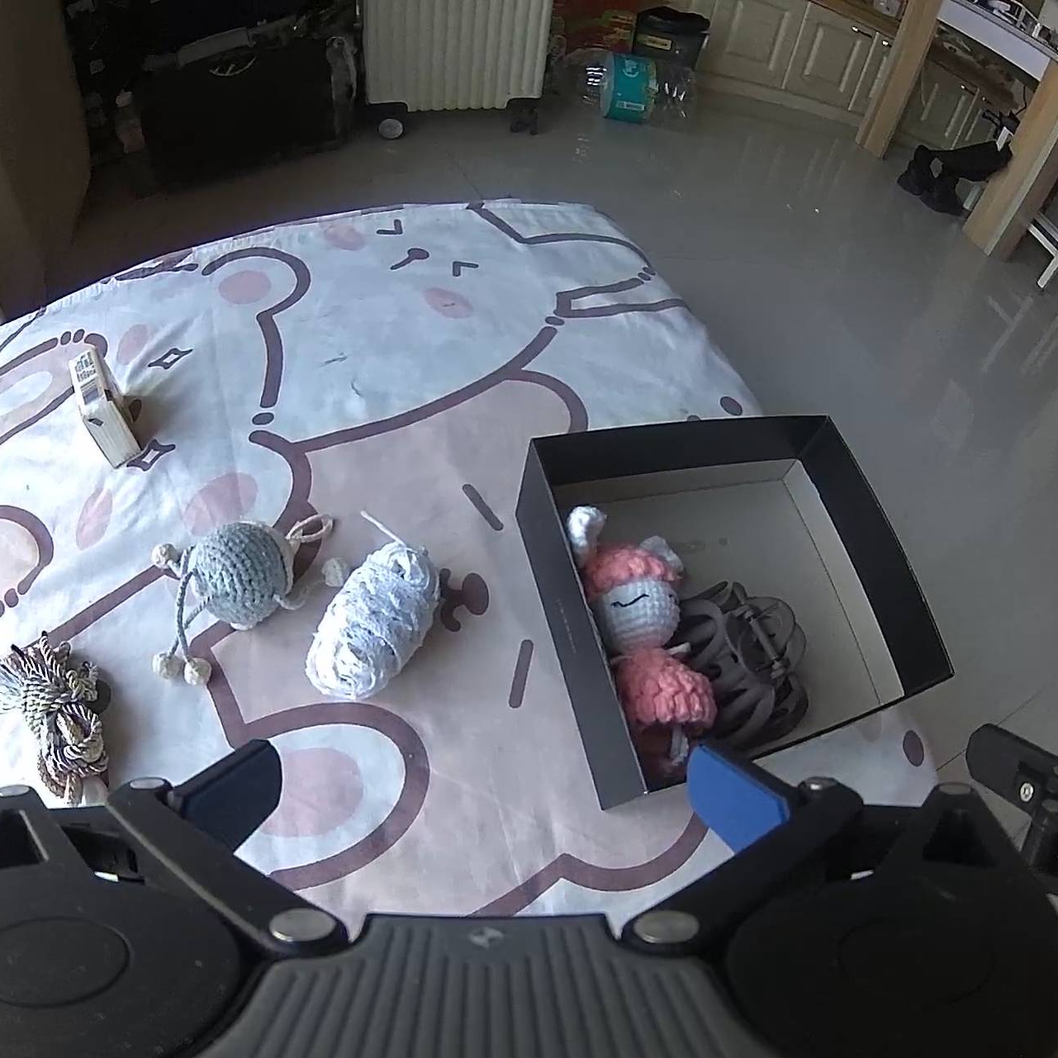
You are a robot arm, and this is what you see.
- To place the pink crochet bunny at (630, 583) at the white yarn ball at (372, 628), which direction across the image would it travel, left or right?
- left
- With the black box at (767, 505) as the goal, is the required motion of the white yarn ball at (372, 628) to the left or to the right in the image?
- right
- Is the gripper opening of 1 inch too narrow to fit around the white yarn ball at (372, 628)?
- yes
